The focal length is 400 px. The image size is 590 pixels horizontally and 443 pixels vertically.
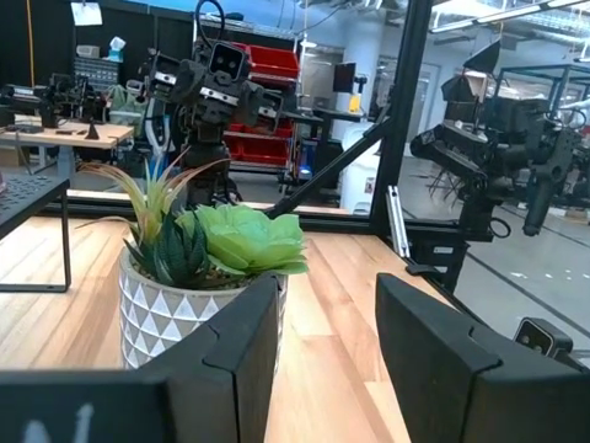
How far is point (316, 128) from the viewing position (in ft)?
13.84

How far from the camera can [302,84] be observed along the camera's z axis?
460.6 centimetres

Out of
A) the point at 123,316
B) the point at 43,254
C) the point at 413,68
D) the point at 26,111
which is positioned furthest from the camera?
the point at 26,111

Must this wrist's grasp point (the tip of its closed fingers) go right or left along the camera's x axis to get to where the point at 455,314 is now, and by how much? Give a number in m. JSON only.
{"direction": "right", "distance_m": 0.022}

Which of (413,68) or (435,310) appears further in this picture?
(413,68)

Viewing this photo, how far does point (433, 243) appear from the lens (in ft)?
2.78

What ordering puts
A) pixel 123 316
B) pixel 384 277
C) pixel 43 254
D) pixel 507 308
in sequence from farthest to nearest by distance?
pixel 507 308 > pixel 43 254 > pixel 123 316 > pixel 384 277

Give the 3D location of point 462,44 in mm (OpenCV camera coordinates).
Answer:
(1807, -1900, 4277)

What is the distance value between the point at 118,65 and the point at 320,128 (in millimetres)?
2249

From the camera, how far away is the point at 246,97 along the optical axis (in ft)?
1.83

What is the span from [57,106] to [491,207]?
2.10m

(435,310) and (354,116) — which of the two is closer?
(435,310)

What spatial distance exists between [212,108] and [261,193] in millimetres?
3662

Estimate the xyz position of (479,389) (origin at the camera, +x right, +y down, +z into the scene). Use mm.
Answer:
(27, 24, 57)

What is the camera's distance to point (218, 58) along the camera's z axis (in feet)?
1.91

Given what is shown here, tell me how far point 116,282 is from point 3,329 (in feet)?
0.44

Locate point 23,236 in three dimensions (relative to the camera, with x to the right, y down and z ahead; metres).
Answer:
(-0.408, 0.023, 0.591)

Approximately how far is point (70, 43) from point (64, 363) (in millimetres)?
4790

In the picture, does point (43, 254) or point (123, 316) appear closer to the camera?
point (123, 316)

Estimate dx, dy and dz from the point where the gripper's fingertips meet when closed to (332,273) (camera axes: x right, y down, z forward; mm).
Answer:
(49, 61, 510)

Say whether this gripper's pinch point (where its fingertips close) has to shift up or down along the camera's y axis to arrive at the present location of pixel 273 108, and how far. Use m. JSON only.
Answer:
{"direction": "up", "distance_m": 0.185}

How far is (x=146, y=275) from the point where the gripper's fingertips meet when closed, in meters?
0.20

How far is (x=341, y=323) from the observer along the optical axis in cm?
48.6

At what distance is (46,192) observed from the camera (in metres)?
0.38

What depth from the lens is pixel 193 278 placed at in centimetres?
26.3

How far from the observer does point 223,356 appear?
6.3 cm

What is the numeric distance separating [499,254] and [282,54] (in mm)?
3096
